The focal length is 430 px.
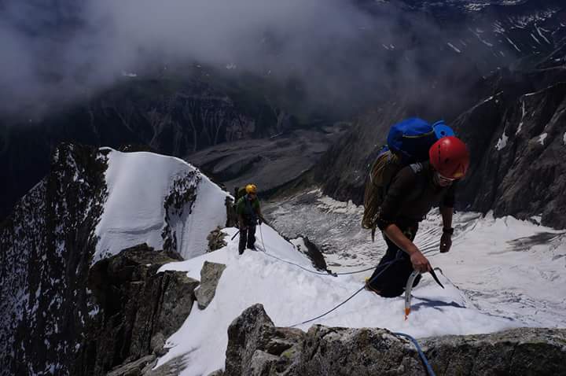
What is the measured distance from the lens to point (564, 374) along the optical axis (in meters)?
3.42

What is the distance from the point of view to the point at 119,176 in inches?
1909

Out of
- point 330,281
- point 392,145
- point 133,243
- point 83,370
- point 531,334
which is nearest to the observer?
point 531,334

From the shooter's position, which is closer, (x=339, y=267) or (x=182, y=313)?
(x=182, y=313)

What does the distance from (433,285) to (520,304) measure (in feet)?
107

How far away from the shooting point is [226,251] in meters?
14.6

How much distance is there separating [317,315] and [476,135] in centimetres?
7271

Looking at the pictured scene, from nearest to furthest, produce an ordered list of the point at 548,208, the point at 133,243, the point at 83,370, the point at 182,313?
the point at 182,313 → the point at 83,370 → the point at 133,243 → the point at 548,208

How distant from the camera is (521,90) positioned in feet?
261

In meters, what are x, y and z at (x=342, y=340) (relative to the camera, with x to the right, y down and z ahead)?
(0.60, 1.54, 4.34)

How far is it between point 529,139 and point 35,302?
2700 inches

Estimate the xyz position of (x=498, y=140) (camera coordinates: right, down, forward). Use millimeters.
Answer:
(34211, -7568, 68250)

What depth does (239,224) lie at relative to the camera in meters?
13.8

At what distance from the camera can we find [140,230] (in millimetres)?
42062

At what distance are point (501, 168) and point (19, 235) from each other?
69.6m

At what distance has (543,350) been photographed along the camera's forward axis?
3.53m

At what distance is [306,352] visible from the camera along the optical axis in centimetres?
466

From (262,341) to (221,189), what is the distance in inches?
1665

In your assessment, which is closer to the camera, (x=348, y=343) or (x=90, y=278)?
(x=348, y=343)

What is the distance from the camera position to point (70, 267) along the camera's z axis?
44.8m

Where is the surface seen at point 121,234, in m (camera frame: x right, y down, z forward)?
(-15.42, 4.46, 40.94)

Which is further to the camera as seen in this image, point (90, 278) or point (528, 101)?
point (528, 101)

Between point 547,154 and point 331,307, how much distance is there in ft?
200
